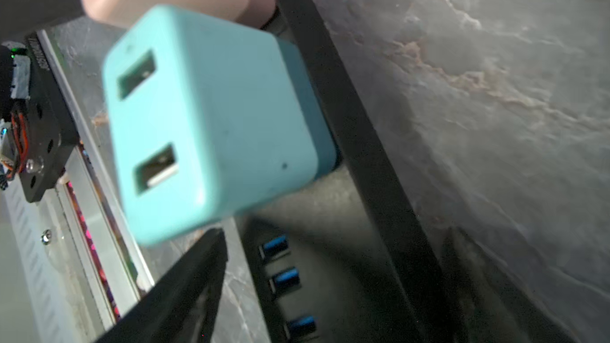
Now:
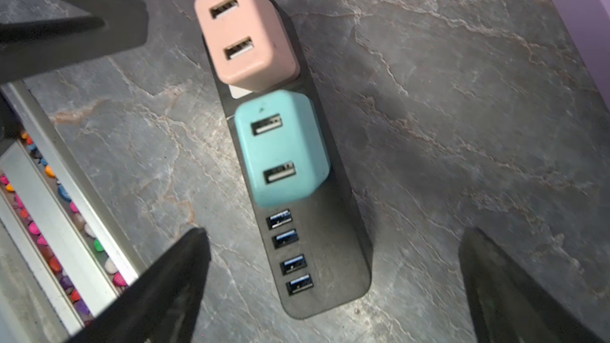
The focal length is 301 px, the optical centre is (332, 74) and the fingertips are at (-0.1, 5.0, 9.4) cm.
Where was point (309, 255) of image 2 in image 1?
[321, 317]
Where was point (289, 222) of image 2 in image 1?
[287, 256]
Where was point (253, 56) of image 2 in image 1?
out of view
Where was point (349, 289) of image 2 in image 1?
out of view
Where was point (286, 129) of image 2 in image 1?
[162, 78]
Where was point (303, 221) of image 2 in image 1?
[306, 259]
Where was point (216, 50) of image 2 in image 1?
out of view
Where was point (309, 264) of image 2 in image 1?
[321, 330]
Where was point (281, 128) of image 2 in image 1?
[154, 76]
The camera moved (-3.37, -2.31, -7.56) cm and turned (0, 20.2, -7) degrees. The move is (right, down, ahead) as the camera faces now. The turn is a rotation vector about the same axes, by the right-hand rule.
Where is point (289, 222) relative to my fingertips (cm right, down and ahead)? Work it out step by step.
In image 1: (287, 256)
Lens distortion: small
With the camera's turn undone = (287, 256) rotated by (0, -20.2, 7) degrees = (141, 267)
Disparity in x = 141 - 289 = -148 px
Pixels from centre = 141 - 332 = -191 px
Depth = (focal length × move right - pixels from centre × move ahead) / disparity = (301 × (-3.37) - (-191) × (-7.56)) / (-148) = (-1014.37 - 1443.96) / (-148) = -2458.33 / (-148) = 16.6 cm
Right of the camera ≈ -2.4 cm
Down from the camera ≈ 7.7 cm
Offset = (right, down, depth) - fingertips = (-2.4, 7.7, 16.6) - (-0.1, 5.0, 9.4) = (-2.3, 2.7, 7.2) cm
Is that point where the fingertips would close? no
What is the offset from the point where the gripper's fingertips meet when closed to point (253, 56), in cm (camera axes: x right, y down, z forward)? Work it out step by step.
In image 1: out of view, so can't triangulate
Depth by eye ≈ 12.2 cm
Right of the camera = (x - centre x) × depth / focal length = (253 - 332) × 12.2 / 301 = -3.2 cm
Down from the camera = (y - centre y) × depth / focal length = (56 - 74) × 12.2 / 301 = -0.7 cm
Offset = (right, down, depth) - fingertips = (-3.2, -0.7, 12.2) - (-0.1, 5.0, 9.4) = (-3.1, -5.7, 2.8) cm
Is that point where the fingertips would close? no
